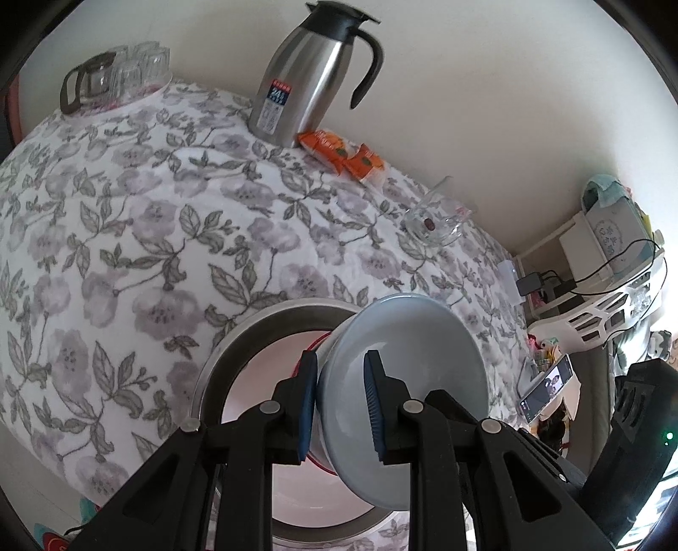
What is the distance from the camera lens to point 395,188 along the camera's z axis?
48.7 centimetres

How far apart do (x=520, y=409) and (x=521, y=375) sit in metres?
0.083

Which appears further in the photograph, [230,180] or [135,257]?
[230,180]

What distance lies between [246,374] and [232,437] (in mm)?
125

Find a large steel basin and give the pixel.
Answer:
(254, 334)

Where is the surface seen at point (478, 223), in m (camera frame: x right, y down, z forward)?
(0.392, -0.190, 0.635)

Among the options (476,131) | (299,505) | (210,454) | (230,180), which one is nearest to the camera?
(210,454)

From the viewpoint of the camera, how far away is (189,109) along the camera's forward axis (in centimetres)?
33.8

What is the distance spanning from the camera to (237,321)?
0.252 m

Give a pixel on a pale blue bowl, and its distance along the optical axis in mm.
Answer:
(439,349), 145 mm

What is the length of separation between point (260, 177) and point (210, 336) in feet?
0.774

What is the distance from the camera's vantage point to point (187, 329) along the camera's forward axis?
0.225 meters

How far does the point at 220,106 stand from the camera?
0.375 m

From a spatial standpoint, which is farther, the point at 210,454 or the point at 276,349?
the point at 276,349

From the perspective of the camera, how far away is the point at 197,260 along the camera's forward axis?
257mm

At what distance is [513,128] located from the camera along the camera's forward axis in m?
0.393

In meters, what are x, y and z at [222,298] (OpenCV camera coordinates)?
(-0.121, 0.007, 0.255)

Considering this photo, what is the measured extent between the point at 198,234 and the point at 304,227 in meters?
0.141

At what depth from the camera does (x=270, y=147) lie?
14.96 inches
